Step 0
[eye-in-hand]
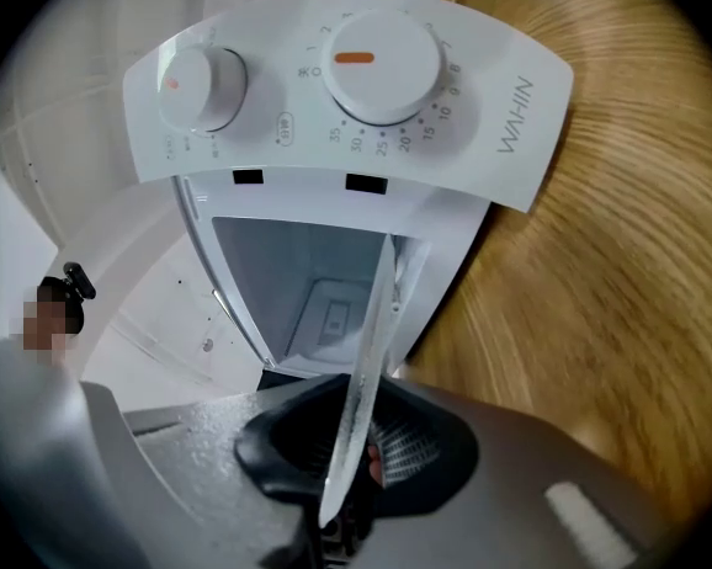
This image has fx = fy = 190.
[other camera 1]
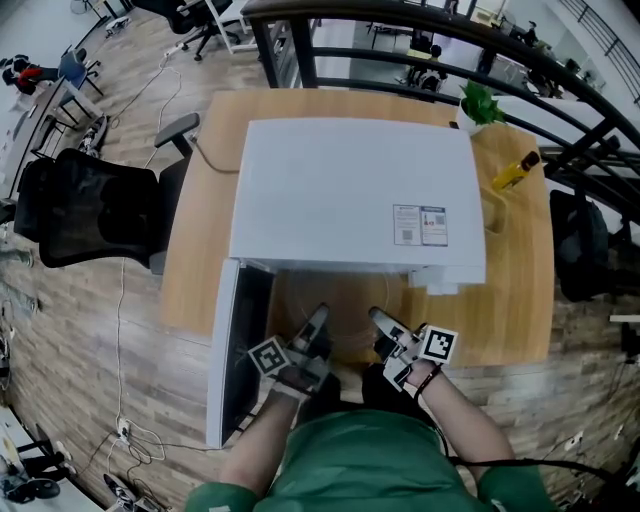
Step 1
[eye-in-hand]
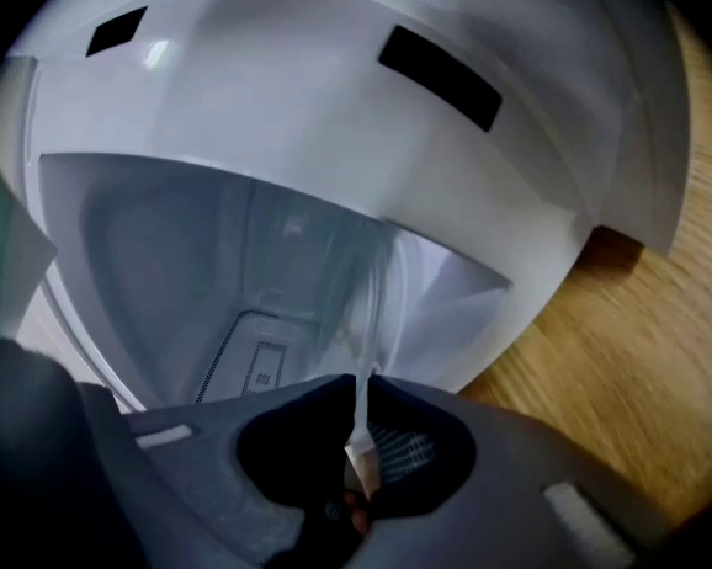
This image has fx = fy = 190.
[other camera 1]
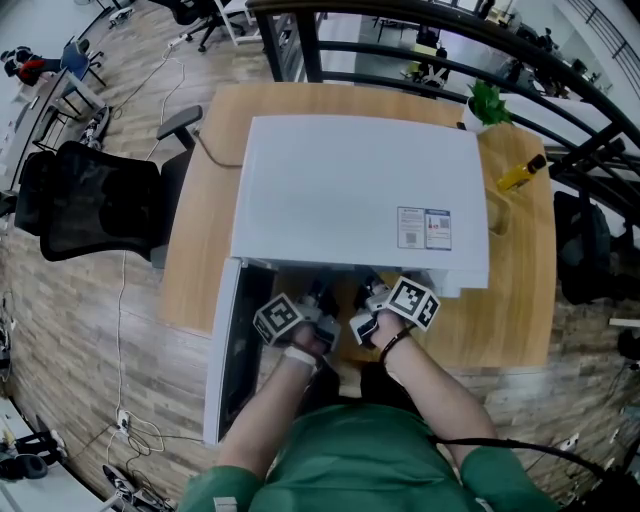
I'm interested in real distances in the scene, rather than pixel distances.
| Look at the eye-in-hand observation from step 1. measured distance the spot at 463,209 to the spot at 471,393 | 11 cm. |
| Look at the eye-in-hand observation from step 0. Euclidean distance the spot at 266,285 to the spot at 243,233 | 9 cm. |
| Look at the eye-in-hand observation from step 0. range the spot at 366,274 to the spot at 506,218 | 37 cm. |
